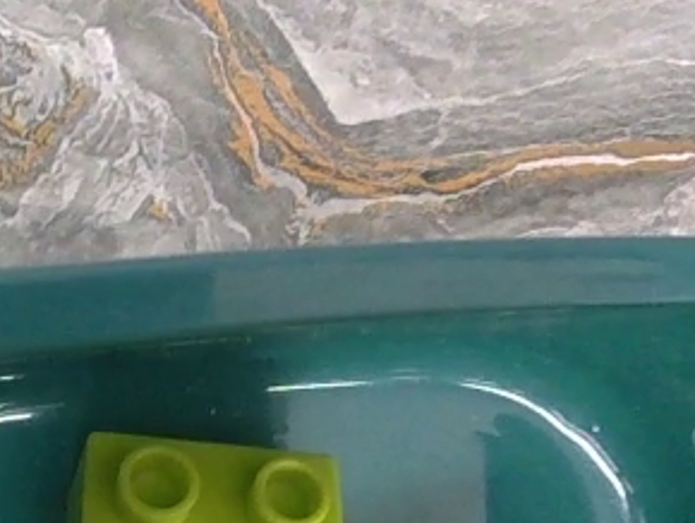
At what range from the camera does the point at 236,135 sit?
13.5 cm

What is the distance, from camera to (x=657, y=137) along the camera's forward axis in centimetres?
16.0

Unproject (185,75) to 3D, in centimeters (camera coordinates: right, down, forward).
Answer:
(-2.3, -2.6, 13.3)

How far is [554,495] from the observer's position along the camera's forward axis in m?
0.144

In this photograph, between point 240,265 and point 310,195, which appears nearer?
point 240,265

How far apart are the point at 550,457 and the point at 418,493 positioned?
2.1 cm

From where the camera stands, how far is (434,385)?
5.40 inches

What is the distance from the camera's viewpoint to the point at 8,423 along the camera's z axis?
11.9cm

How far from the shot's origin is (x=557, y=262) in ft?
0.253

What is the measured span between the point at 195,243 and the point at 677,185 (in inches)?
3.21

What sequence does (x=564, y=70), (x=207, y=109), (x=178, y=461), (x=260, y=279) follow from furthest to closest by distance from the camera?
(x=564, y=70) → (x=207, y=109) → (x=178, y=461) → (x=260, y=279)

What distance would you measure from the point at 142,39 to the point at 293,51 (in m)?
0.022

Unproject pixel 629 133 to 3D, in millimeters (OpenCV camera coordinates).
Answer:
(45, -21, 158)

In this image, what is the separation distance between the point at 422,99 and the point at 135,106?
4.4 centimetres

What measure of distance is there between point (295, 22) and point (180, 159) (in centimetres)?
2.7

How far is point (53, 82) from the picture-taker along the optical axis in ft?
0.416

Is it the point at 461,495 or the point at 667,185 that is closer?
the point at 461,495

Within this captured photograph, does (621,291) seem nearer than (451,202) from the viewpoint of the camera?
Yes

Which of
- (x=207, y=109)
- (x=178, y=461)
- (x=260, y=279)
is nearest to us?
(x=260, y=279)

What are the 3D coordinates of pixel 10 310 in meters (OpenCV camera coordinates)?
(-0.024, 0.004, 0.066)

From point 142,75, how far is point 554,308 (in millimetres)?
76

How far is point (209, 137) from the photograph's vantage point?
0.134 meters

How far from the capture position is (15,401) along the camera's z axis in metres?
0.118
